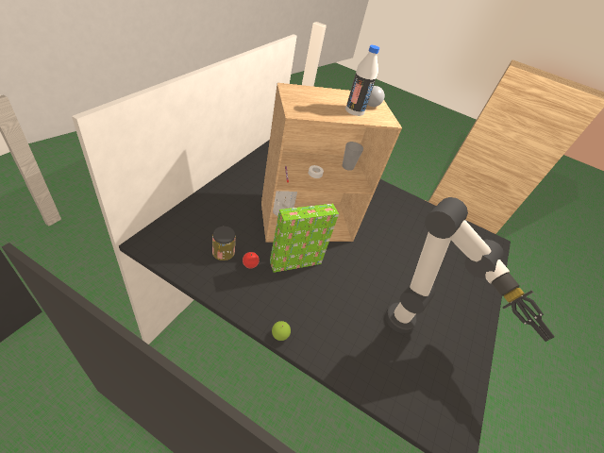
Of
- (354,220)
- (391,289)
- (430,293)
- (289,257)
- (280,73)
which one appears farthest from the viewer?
(280,73)

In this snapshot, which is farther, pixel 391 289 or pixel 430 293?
pixel 391 289

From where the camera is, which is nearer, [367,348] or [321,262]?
[367,348]

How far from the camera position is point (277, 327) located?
1.135 m

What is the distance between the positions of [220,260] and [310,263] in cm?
35.6

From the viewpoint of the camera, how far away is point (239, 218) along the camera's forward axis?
1521 mm

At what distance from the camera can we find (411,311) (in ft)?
3.862

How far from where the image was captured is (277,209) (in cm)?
153.3

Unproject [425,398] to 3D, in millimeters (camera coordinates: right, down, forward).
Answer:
(396, 554, 1117)

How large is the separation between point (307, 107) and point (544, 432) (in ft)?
7.289

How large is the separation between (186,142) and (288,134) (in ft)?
1.322

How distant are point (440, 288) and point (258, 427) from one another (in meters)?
0.988

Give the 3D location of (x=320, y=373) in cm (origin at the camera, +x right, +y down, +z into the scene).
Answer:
(5.9, 47.0, 111.3)

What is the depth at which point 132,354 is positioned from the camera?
0.880 m

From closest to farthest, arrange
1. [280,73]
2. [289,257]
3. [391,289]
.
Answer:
1. [289,257]
2. [391,289]
3. [280,73]

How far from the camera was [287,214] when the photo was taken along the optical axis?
1171 mm

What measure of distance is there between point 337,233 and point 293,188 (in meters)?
0.381

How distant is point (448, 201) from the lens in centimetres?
97.3

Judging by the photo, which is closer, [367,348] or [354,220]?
[367,348]

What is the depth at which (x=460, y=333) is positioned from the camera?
1.313 m

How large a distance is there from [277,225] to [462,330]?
32.00 inches

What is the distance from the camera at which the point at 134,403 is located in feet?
4.386

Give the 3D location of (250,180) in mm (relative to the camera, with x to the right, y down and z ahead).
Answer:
(-254, -226, 1712)
